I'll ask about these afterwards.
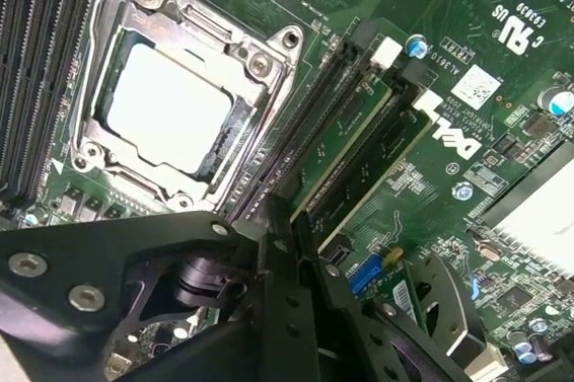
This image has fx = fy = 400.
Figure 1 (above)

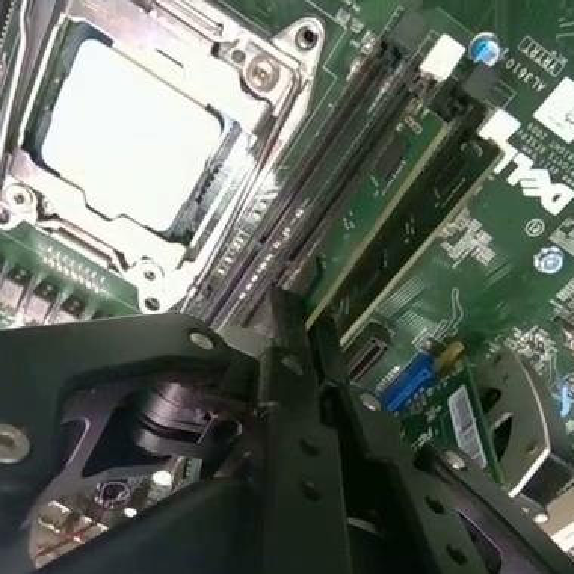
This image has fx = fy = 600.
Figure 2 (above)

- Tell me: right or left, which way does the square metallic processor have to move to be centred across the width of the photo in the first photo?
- right
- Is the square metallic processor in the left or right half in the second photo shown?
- left
